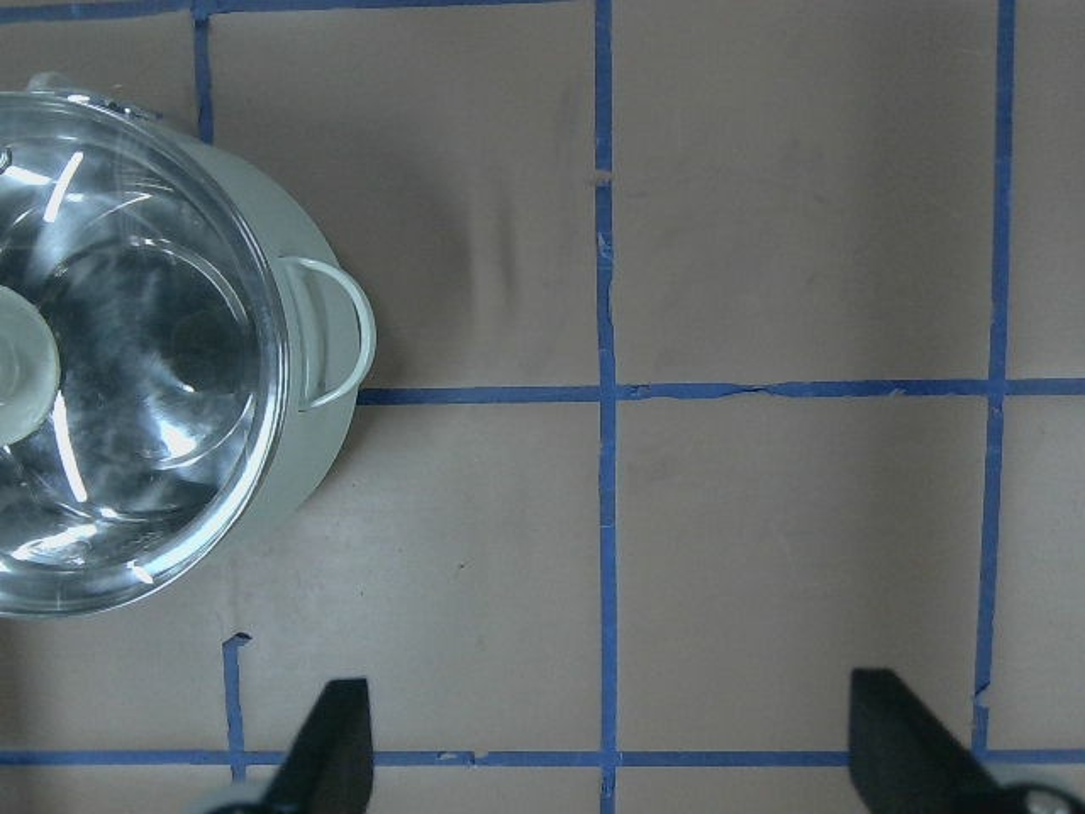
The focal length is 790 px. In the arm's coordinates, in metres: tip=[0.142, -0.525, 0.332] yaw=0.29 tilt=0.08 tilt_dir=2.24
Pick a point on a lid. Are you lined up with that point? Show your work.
Lid: pixel (144, 351)
Going straight down, the gripper lands at: (584, 482)
Gap right in the picture ≈ -0.250 m
Gap up in the picture ≈ 0.086 m
Picture right, in the arm's axes = (cos(yaw), sin(yaw)) = (cos(0.29), sin(0.29)) = (0.958, 0.286)
Picture up, in the arm's axes = (-sin(yaw), cos(yaw)) = (-0.286, 0.958)
Move = gap right × picture right + gap up × picture up = -0.250 × (0.958, 0.286) + 0.086 × (-0.286, 0.958) = (-0.264, 0.011) m
Target = tip + move = (0.142, -0.525) + (-0.264, 0.011) = (-0.122, -0.514) m
Distance to move = √((-0.264)² + 0.011²) = 0.264 m
Lined up (within 0.02 m)? 0.264 ≥ 0.02, so no
